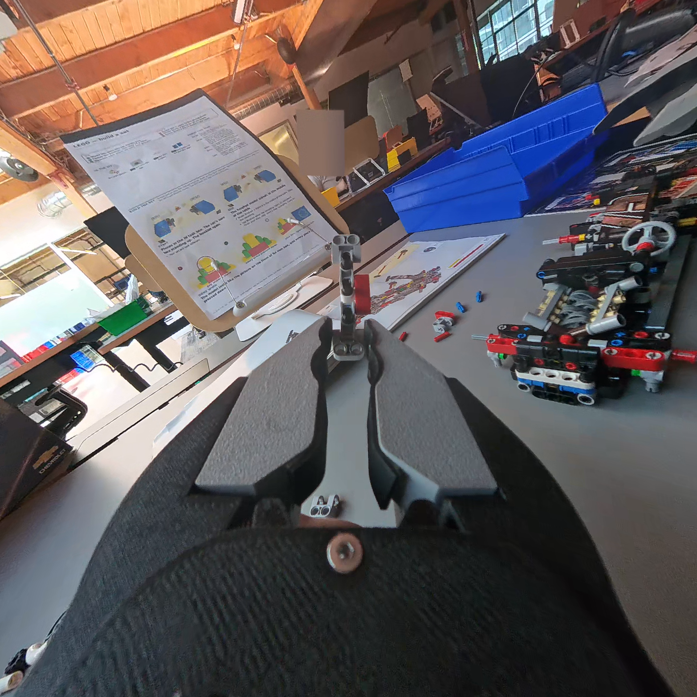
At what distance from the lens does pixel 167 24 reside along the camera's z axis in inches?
155.86

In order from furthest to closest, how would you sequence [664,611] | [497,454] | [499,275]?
1. [499,275]
2. [664,611]
3. [497,454]

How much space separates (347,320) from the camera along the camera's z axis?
0.482 feet

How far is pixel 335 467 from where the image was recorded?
0.715 feet

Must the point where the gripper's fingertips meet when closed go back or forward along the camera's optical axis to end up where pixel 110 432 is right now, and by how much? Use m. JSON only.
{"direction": "forward", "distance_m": 0.358}

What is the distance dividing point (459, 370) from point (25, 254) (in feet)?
23.813

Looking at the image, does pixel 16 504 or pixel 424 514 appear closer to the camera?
pixel 424 514

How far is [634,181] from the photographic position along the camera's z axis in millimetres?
232

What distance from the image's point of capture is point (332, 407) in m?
0.276

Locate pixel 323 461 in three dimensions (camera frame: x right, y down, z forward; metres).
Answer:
(-0.007, 0.030, 0.077)

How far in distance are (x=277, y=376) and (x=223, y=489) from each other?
3.8cm

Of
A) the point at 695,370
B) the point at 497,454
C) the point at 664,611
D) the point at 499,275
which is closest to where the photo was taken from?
the point at 497,454

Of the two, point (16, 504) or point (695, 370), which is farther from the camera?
point (16, 504)

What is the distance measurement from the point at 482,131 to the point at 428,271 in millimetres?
588

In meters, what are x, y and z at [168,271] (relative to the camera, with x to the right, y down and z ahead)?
(-0.289, -0.124, 0.472)

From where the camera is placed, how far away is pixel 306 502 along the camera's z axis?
20.4 cm

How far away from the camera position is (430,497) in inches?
2.48

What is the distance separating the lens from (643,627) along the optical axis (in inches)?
3.93

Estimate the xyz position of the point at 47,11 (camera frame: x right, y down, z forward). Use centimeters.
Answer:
(-286.1, -320.3, 277.5)

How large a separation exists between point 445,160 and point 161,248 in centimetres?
60.6

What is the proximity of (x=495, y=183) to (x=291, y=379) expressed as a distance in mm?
464

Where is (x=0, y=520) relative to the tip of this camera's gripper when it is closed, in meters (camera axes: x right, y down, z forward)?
(-0.499, 0.261, 0.267)

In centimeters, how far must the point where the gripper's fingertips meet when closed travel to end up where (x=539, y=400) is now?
13.4

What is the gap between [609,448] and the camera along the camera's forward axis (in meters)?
0.146

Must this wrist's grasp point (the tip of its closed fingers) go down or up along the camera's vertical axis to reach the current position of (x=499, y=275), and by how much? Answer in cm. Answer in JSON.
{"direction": "up", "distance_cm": 6.7}

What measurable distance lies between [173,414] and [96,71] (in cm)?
585.1

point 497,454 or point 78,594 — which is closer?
point 78,594
